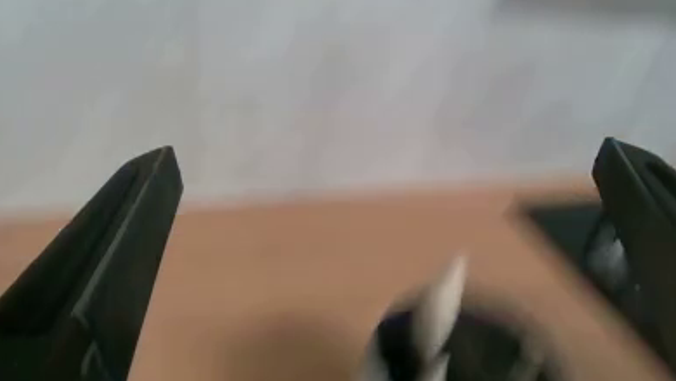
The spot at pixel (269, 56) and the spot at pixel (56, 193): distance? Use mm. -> Going straight from the spot at pixel (269, 56) to the spot at pixel (56, 193) covers 336 mm.
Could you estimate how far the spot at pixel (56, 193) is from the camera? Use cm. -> The camera sees the spot at pixel (56, 193) at a depth of 75.7 cm.
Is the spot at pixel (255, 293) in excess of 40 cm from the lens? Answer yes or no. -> yes
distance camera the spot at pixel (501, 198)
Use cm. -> Seen from the camera, the spot at pixel (501, 198) lies at a depth of 92.2 cm.
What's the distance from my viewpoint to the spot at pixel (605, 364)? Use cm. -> Seen from the camera, the spot at pixel (605, 364) lies at a depth of 68.3 cm.
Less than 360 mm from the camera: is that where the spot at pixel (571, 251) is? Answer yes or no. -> no
